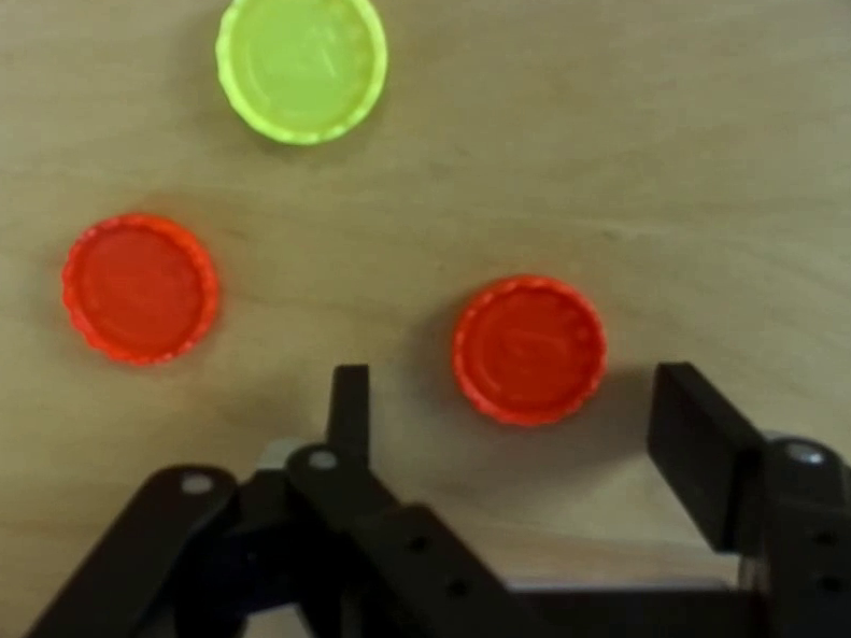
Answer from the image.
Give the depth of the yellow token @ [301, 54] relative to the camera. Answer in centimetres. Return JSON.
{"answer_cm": 15.2}
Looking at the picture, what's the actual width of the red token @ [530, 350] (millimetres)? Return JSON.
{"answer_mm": 32}
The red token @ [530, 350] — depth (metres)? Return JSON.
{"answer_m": 0.166}
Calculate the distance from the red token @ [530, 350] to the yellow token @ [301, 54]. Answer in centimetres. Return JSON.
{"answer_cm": 7.6}
